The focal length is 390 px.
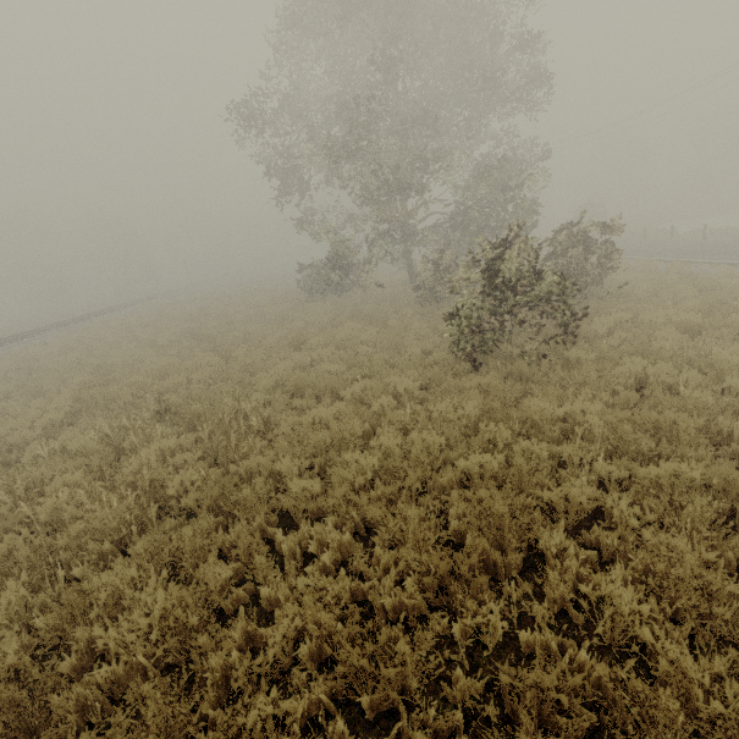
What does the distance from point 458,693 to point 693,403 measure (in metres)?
5.47

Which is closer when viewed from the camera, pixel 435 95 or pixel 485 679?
pixel 485 679

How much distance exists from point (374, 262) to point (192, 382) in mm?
9570

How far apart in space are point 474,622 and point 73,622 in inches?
164

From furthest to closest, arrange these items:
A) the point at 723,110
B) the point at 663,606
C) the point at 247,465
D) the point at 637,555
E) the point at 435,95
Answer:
the point at 723,110, the point at 435,95, the point at 247,465, the point at 637,555, the point at 663,606

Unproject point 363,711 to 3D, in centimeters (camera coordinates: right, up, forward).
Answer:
(-5, -284, 331)

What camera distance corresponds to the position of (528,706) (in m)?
2.77

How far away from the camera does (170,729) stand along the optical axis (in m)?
3.13

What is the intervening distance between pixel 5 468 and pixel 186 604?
23.9ft

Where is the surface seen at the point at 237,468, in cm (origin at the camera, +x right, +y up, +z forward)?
(-226, -169, 677)

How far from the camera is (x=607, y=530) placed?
4.65 metres

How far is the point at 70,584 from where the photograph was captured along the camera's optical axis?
5.06 meters

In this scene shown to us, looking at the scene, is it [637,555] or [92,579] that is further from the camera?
[92,579]

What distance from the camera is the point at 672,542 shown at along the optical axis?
3488mm

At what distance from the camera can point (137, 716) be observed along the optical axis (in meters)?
3.55

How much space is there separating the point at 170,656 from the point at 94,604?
1.11 metres

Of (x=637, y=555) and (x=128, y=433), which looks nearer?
(x=637, y=555)

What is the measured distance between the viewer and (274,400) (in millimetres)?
9290

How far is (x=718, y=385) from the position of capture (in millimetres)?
6715

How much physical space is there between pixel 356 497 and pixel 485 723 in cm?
260

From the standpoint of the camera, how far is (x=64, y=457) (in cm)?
811

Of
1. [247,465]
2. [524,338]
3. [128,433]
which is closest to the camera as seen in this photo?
[247,465]
